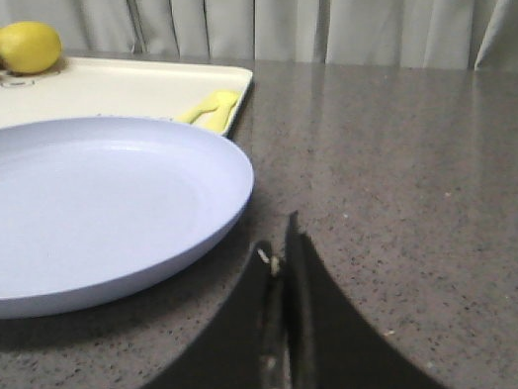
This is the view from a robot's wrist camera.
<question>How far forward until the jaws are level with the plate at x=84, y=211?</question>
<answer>7.2 in.</answer>
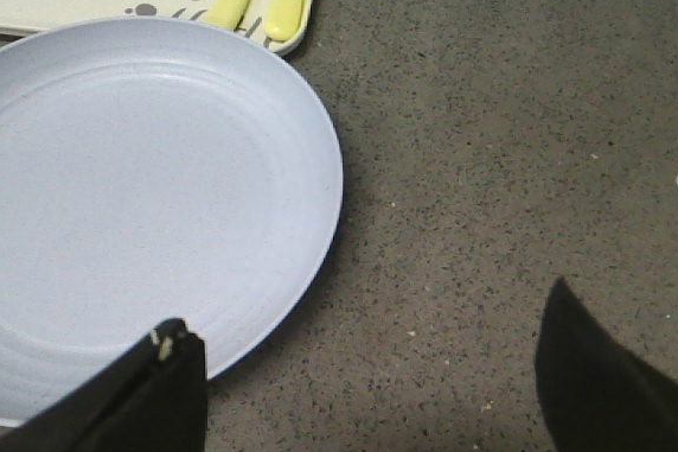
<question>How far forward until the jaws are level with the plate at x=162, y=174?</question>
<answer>7.8 in.</answer>
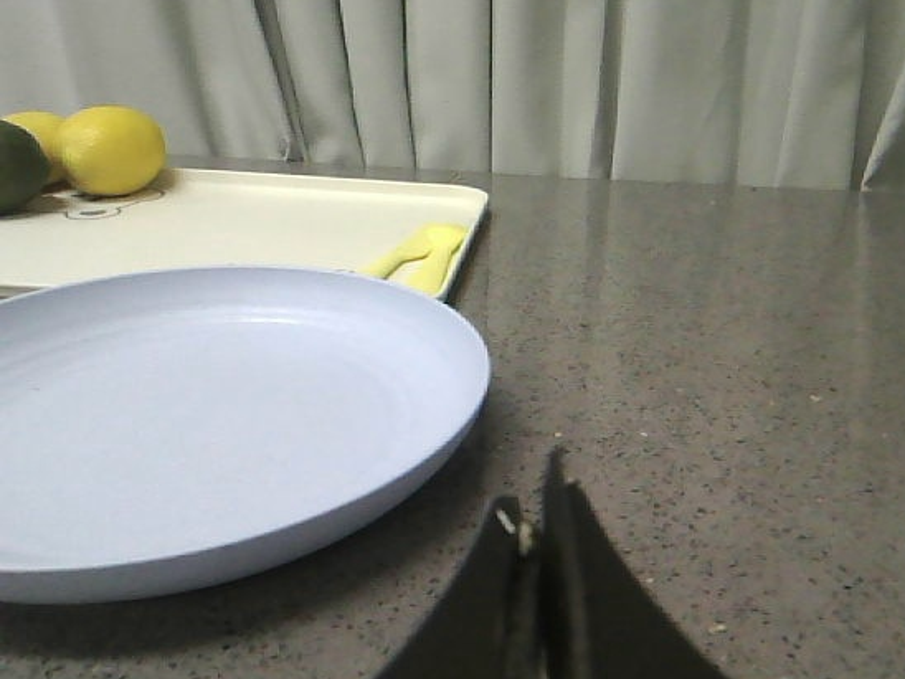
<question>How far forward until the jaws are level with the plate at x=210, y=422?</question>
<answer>7.3 in.</answer>
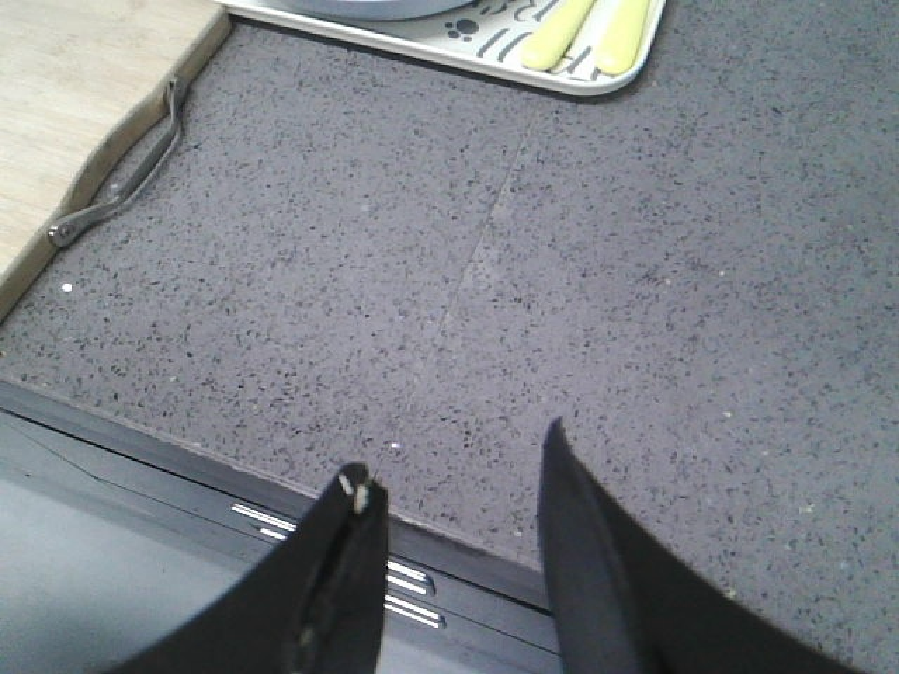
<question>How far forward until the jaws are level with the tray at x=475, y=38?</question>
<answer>13.3 in.</answer>
